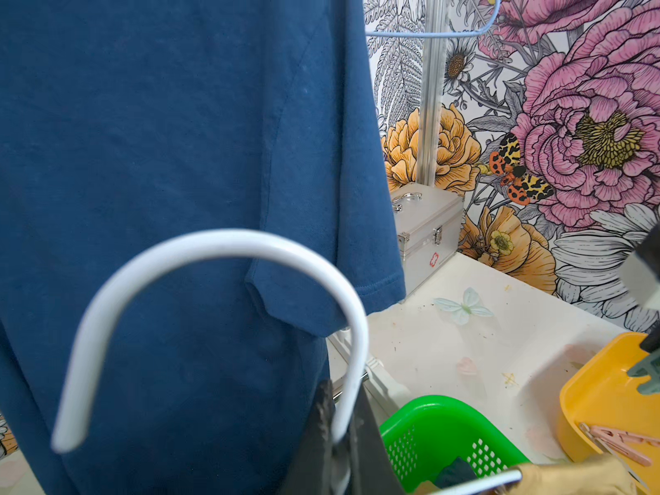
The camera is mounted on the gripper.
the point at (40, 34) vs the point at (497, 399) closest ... The point at (40, 34).
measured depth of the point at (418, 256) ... 0.597 metres.
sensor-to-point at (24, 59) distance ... 0.187 metres.
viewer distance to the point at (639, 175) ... 0.452 metres.
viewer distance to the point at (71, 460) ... 0.267 metres.
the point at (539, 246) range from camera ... 0.629 metres.
